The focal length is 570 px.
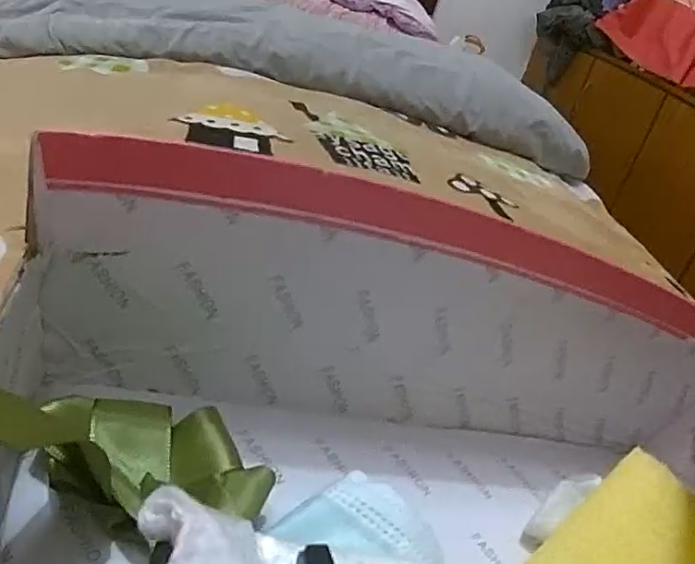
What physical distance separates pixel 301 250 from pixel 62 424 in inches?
3.10

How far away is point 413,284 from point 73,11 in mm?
765

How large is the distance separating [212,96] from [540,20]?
190.9 cm

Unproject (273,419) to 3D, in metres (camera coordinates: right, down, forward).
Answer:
(-0.025, 0.047, 0.190)

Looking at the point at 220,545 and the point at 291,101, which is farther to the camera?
the point at 291,101

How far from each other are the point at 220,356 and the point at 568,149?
92.6 cm

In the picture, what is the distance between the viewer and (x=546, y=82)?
2.065 m

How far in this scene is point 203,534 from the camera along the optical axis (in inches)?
3.83

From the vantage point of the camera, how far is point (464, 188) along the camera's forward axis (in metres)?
0.590

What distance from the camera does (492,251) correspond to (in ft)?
0.547

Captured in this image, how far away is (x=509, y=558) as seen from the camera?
0.176 metres

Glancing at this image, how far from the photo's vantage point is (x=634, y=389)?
0.719ft

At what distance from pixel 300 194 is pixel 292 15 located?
802 millimetres

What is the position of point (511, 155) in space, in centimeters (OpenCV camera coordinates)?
(28.4, -22.5, 93.3)

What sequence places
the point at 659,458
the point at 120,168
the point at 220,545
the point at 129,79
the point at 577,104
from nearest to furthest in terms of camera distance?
the point at 220,545 → the point at 120,168 → the point at 659,458 → the point at 129,79 → the point at 577,104

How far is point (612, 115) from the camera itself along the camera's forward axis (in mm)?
1754

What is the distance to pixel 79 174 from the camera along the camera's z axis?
0.128m

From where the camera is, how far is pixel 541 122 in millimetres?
929

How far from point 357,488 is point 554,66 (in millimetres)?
2241

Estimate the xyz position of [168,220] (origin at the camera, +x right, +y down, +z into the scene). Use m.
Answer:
(-0.046, -0.017, 0.142)

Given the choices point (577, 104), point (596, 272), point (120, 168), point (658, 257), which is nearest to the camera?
point (120, 168)

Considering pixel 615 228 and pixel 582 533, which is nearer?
pixel 582 533

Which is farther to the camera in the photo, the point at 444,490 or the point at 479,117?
the point at 479,117
